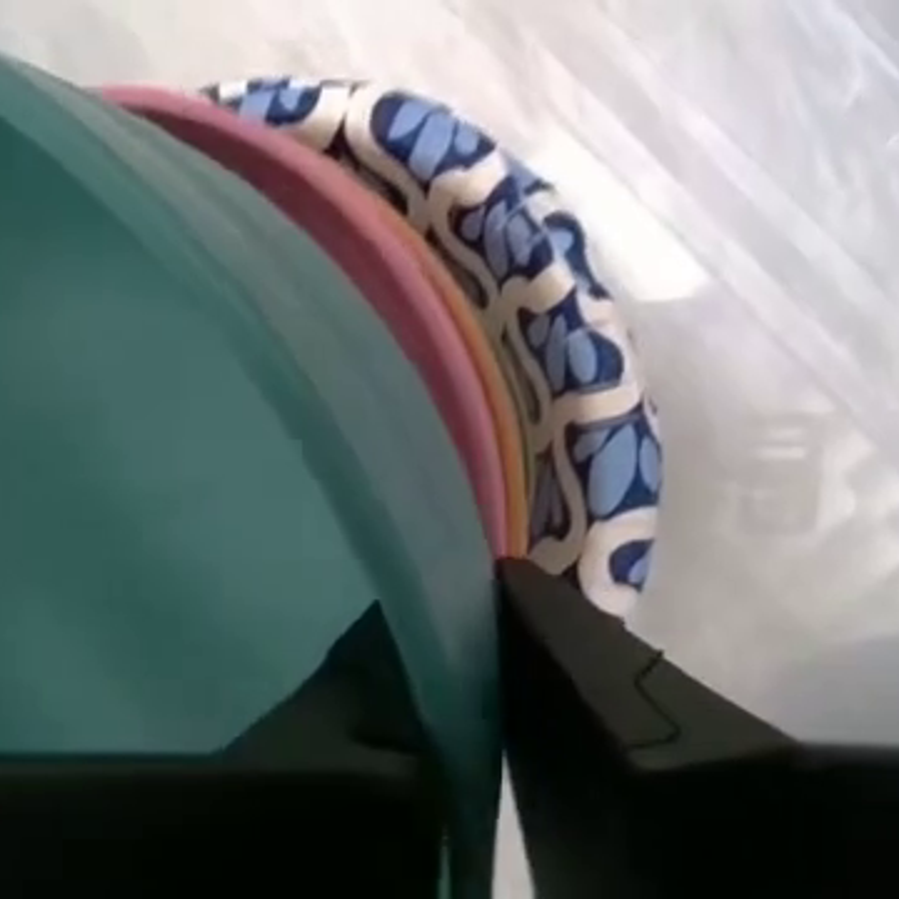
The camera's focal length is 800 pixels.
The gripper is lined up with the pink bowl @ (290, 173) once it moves 2.9 cm left and 5.2 cm up.
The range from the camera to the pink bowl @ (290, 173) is 14.5 cm.
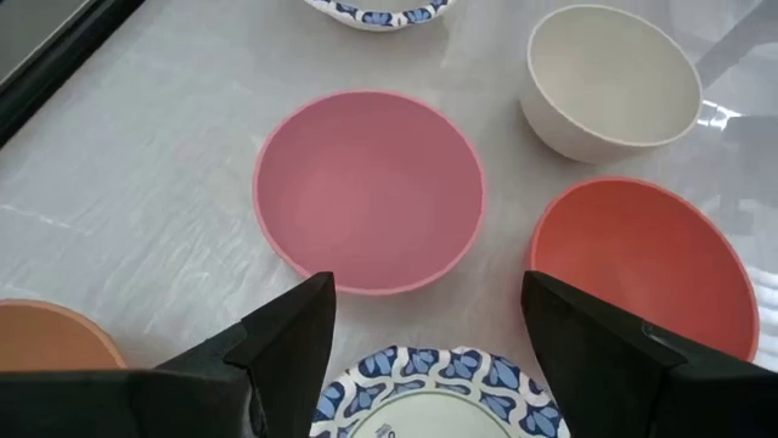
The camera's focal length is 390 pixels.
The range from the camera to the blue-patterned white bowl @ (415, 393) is 27.9 cm.
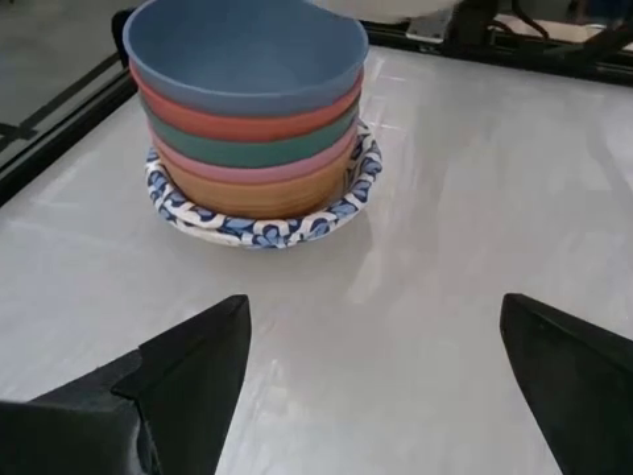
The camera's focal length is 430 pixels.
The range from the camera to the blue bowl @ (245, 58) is 33.9 cm.
